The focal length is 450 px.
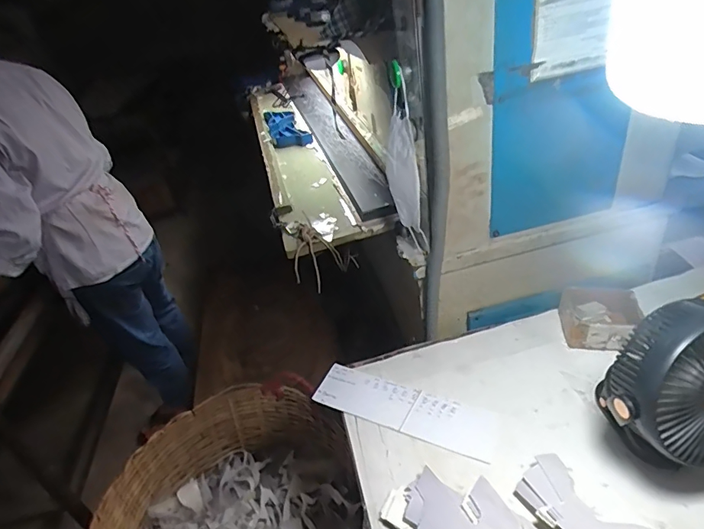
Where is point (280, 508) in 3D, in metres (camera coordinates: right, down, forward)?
(-0.174, 0.595, 1.097)

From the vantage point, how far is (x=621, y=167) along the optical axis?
2.639ft

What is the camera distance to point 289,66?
2613mm

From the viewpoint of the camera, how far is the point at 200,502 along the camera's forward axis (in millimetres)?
1148

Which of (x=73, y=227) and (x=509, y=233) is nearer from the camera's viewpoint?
(x=509, y=233)

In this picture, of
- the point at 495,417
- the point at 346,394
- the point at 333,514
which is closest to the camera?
the point at 495,417

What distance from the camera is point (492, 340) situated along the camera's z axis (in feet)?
2.860

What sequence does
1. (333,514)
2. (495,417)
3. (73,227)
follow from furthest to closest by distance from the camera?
(73,227) → (333,514) → (495,417)

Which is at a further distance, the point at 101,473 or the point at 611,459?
the point at 101,473

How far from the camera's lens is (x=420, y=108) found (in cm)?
69.2

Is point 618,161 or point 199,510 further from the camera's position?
point 199,510

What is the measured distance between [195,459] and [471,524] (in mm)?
926

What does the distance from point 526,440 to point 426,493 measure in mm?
188

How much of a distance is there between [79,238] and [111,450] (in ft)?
3.258

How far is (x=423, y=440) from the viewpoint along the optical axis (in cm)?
71.7

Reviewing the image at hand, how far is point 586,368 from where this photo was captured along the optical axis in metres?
0.791

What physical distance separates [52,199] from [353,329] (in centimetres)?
125.5

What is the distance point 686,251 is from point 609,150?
0.814m

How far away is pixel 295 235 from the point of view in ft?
3.028

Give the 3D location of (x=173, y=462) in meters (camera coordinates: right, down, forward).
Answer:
(-0.480, 0.533, 1.211)

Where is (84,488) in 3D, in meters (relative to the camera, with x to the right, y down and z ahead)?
(-0.985, 0.822, 1.656)

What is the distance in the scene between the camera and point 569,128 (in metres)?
0.761

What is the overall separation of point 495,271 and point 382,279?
1.126m
